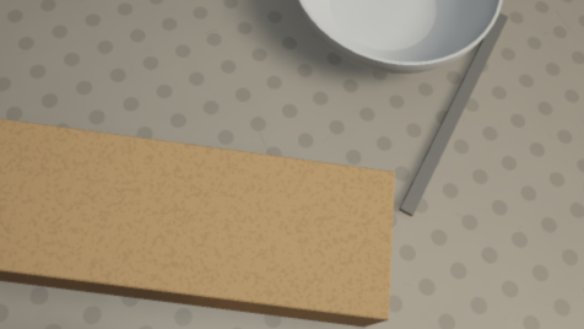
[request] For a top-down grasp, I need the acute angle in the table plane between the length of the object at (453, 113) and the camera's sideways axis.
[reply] about 62 deg
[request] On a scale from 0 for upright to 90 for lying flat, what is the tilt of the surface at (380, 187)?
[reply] about 90 deg
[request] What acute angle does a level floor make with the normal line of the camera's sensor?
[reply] about 67 deg
